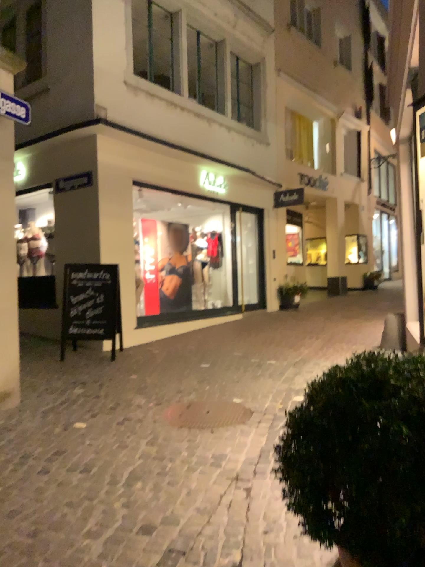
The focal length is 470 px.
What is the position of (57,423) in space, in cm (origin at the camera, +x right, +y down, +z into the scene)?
(-121, 114, 371)

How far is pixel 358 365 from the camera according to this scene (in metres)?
1.32

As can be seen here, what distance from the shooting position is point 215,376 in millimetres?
4953

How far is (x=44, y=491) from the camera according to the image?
2.63 metres

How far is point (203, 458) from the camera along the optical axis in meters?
3.05

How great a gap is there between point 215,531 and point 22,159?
402 centimetres

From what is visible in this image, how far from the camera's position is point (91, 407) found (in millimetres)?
4074

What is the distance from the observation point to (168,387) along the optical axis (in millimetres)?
4633

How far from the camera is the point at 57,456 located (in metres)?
3.10

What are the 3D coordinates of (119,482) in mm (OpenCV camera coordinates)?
(-530, 1183, 2730)

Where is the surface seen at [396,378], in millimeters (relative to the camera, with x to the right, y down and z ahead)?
(467, 256, 1198)

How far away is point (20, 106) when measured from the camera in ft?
13.3

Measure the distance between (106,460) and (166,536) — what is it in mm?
930

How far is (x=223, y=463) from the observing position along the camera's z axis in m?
2.99
